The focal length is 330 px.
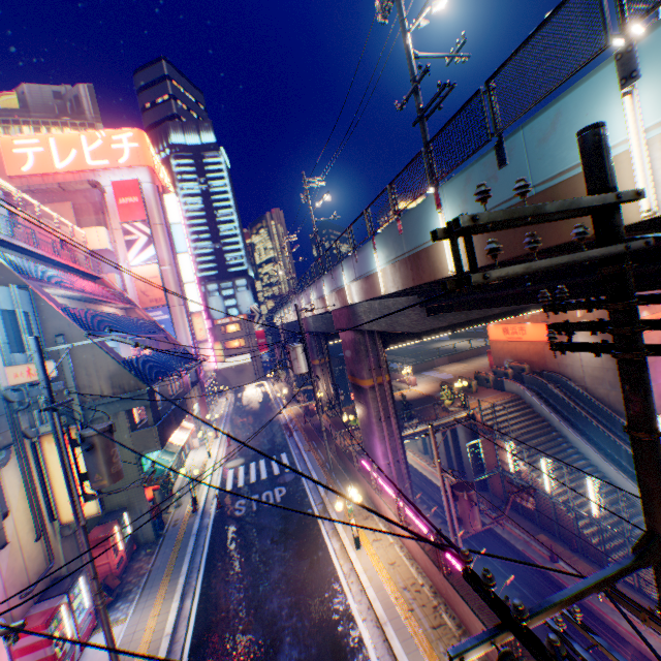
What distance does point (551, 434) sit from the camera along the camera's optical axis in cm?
2180

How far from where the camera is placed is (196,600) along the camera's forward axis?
473 inches

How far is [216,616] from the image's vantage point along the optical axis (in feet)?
36.6

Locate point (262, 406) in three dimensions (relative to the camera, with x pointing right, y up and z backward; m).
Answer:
(-8.33, -9.35, -40.69)

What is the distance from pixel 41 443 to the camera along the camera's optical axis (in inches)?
461

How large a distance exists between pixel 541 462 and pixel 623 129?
1827cm

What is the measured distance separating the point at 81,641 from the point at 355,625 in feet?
26.4

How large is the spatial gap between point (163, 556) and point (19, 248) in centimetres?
1942

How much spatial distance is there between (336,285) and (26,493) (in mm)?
16997

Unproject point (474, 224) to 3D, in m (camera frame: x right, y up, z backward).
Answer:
(1.04, 0.77, -2.39)

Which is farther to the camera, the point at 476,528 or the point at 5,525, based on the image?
the point at 476,528

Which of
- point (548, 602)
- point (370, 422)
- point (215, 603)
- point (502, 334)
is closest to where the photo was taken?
point (548, 602)

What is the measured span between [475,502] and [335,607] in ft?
20.5

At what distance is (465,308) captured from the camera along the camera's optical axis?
15.0m

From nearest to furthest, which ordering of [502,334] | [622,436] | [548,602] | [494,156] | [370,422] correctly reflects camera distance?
[548,602]
[494,156]
[370,422]
[622,436]
[502,334]

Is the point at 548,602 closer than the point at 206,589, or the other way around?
the point at 548,602

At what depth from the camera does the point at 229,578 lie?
12.8 metres

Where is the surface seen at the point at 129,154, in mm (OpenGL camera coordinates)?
(-21330, 18698, -35094)

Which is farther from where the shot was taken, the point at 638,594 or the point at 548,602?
the point at 638,594

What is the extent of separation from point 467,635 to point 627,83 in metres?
12.2

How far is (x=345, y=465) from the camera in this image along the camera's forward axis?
19391mm

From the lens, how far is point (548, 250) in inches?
335

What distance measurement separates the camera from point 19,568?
10.0m
